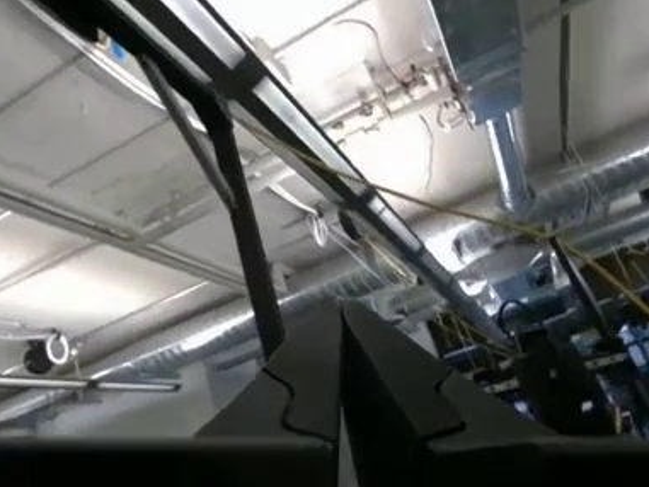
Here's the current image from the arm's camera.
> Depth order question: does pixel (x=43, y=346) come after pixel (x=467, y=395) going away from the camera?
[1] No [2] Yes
[2]
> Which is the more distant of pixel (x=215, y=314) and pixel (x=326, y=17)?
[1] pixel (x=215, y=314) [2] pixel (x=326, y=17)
[1]
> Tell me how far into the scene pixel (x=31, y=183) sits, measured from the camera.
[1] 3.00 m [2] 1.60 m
[1]
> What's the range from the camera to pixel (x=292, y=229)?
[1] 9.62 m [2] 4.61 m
[2]
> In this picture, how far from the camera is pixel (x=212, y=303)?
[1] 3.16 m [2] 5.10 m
[2]
